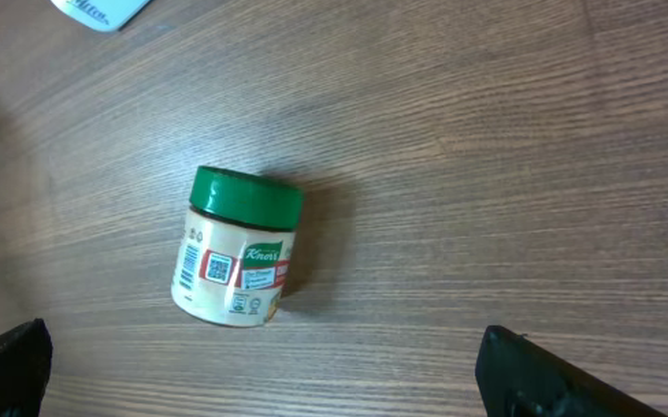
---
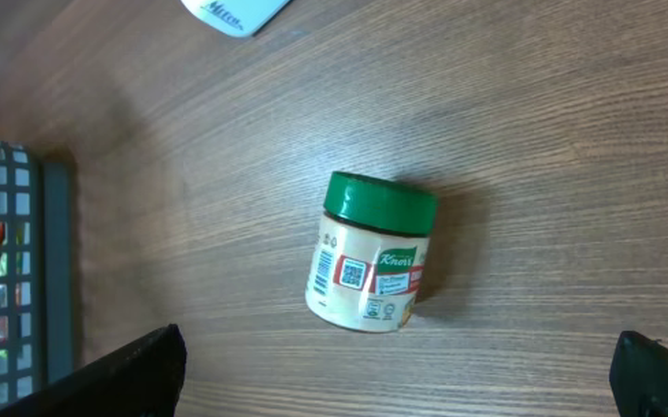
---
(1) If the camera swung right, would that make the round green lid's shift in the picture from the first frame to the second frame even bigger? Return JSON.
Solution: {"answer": "no"}
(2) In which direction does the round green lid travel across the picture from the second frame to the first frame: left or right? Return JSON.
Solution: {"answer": "left"}
